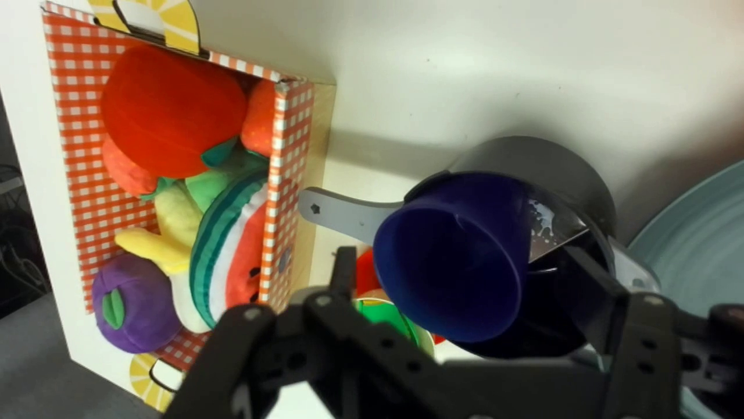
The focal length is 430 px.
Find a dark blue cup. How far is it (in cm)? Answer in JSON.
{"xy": [453, 239], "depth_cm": 27.4}
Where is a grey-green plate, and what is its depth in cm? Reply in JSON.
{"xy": [688, 245], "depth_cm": 25.0}
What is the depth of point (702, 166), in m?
0.240
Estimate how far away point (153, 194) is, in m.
0.316
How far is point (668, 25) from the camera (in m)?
0.223
